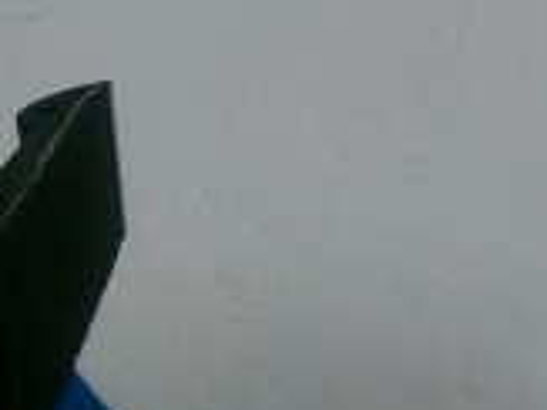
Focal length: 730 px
**Pixel x=28, y=374 or pixel x=427, y=327: which one is farther away from the camera?**
pixel x=427, y=327

**Which is farther away in this picture, pixel x=424, y=374 or pixel x=390, y=119?**
pixel x=390, y=119

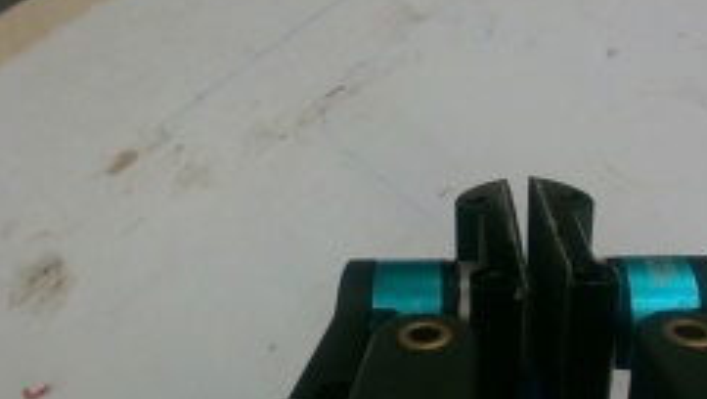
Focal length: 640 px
**Pixel x=271, y=286 or pixel x=288, y=63: which one is farther away from the camera?**
pixel x=288, y=63

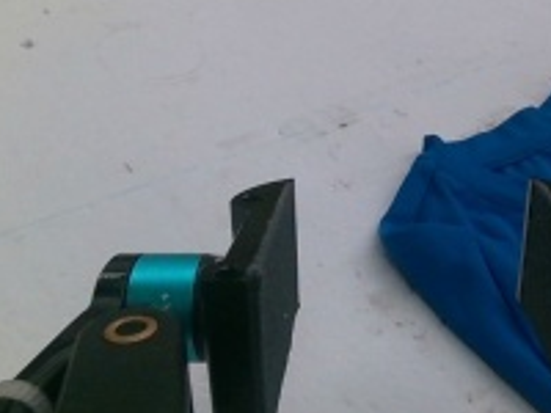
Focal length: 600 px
**Pixel x=208, y=210 or pixel x=4, y=45: which one is farther away from the camera?**
pixel x=4, y=45

